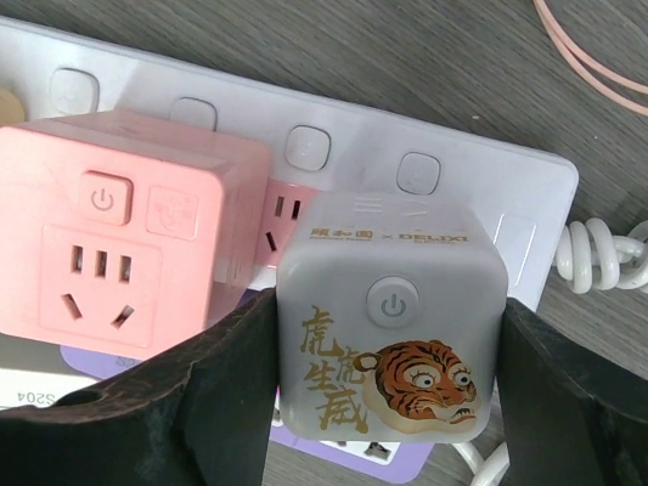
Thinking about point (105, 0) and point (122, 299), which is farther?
point (105, 0)

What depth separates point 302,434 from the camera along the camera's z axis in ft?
0.454

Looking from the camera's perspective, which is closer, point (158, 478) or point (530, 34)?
point (158, 478)

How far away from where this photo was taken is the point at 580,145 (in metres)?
0.212

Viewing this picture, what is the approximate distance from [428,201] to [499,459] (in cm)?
13.9

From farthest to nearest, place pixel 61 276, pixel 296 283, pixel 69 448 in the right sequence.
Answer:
pixel 61 276 > pixel 296 283 > pixel 69 448

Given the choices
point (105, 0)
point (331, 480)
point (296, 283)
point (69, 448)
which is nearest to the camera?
point (69, 448)

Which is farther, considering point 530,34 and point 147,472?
point 530,34

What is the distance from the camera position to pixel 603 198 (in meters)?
0.217

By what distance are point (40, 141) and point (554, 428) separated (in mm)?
135

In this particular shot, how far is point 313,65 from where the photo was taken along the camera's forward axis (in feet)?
0.708

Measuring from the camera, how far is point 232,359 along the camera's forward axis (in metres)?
0.106

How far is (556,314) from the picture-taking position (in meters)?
0.233

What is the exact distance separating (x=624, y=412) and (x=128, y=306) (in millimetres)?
132

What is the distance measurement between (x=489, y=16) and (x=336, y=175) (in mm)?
90

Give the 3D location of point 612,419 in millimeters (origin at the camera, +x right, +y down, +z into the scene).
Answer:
(35, 22, 59)

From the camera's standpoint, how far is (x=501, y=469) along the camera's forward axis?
0.231 m

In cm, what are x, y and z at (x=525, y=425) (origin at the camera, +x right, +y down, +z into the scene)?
(4.1, 3.7, 10.2)

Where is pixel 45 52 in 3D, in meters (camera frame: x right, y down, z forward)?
(-0.094, -0.066, 0.195)

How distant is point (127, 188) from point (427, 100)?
12.6cm

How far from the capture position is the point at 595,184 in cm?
21.6

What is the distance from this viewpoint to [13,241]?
150mm

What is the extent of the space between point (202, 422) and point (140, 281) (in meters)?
0.068
